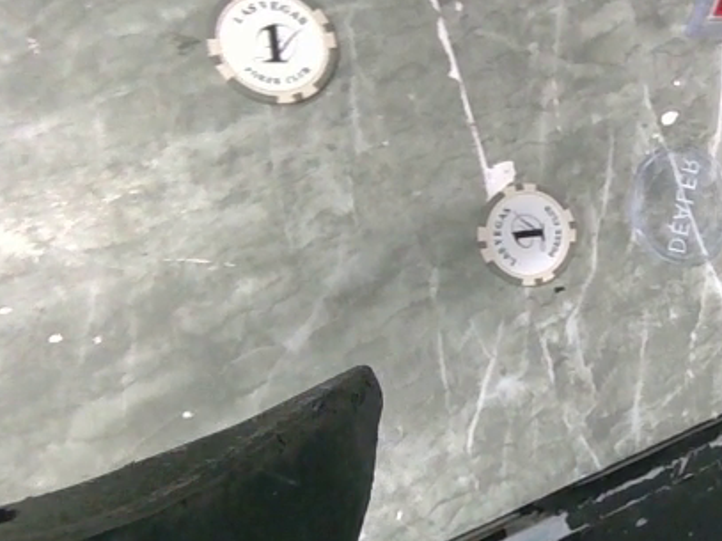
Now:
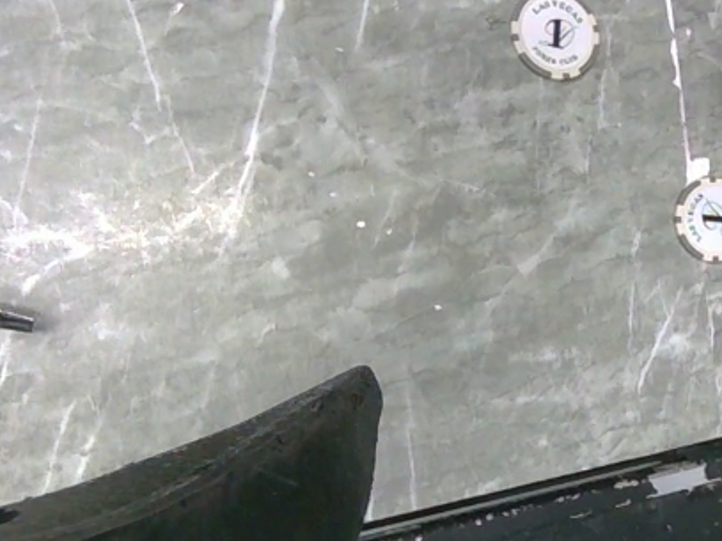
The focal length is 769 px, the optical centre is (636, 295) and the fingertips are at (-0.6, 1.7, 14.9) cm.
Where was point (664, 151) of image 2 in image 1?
[451, 164]
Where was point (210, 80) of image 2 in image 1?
out of view
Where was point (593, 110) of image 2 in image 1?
[346, 132]
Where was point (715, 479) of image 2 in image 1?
[581, 527]
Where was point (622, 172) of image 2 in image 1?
[399, 201]
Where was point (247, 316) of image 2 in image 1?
out of view
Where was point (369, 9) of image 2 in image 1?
out of view
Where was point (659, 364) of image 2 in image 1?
[489, 416]
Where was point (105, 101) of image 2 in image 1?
out of view
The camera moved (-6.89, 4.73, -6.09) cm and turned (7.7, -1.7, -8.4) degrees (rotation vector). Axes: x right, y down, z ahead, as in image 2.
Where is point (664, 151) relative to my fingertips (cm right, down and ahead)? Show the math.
Same point in image 1: (451, 164)
Lens distortion: small
With the camera's turn undone = (451, 164) rotated by (-7.7, 1.7, 8.4) degrees = (491, 245)
Parallax in x = 491 - 664 = -173 px
Pixels from centre = 491 - 636 = -145 px
Depth = (focal length · move right - pixels from centre · move ahead) / parallax = (769 · (-6.89) - (-145) · (-6.09)) / (-173) = (-5298.41 - 883.05) / (-173) = -6181.46 / (-173) = 35.7 cm
Right of the camera = (x - centre x) · depth / focal length = (664 - 636) · 35.7 / 769 = 1.3 cm
Down from the camera = (y - centre y) · depth / focal length = (151 - 295) · 35.7 / 769 = -6.7 cm
From the fingertips = (right, down, depth) - fingertips = (1.3, -6.7, 35.7) - (-0.6, 1.7, 14.9) = (1.9, -8.4, 20.8) cm
Between the fingers? no
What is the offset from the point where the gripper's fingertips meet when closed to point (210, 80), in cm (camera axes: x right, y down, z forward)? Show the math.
Same point in image 1: out of view, so can't triangulate
Depth by eye ≈ 28.0 cm
Right of the camera ≈ -15.7 cm
Down from the camera ≈ -7.9 cm
From the fingertips = (right, down, depth) - fingertips = (-15.7, -7.9, 28.0) - (-0.6, 1.7, 14.9) = (-15.1, -9.6, 13.1) cm
Between the fingers? no
